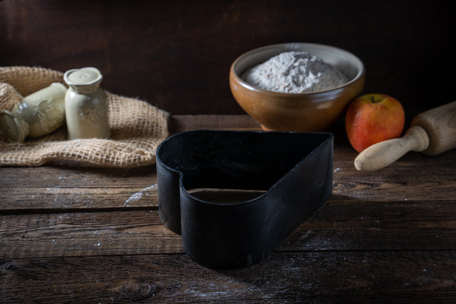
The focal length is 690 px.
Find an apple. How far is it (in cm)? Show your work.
Pixel: (373, 120)
Edges: (346, 133), (401, 106)
Size in pixels = sqrt((401 - 346)**2 + (133 - 106)**2) = 61 px
Physical size ~ 7.8 cm
Depth = focal length * physical size / size in pixels = 690 * 7.8 / 61 = 88.2 cm
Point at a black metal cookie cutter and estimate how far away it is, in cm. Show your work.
Pixel: (241, 169)
Edges: (159, 212), (331, 167)
Size in pixels = sqrt((331 - 159)**2 + (212 - 167)**2) = 178 px
Physical size ~ 19.7 cm
Depth = focal length * physical size / size in pixels = 690 * 19.7 / 178 = 76.4 cm
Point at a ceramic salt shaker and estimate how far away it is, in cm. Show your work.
Pixel: (86, 105)
Edges: (81, 68), (90, 137)
Size in pixels = sqrt((90 - 81)**2 + (137 - 68)**2) = 70 px
Physical size ~ 9.2 cm
Depth = focal length * physical size / size in pixels = 690 * 9.2 / 70 = 90.7 cm
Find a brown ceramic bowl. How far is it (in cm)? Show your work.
Pixel: (299, 103)
Edges: (233, 95), (363, 86)
Size in pixels = sqrt((363 - 233)**2 + (95 - 86)**2) = 130 px
Physical size ~ 17.0 cm
Depth = focal length * physical size / size in pixels = 690 * 17.0 / 130 = 90.2 cm
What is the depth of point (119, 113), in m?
0.995
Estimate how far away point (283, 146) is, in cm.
79.6
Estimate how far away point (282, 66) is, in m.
0.911
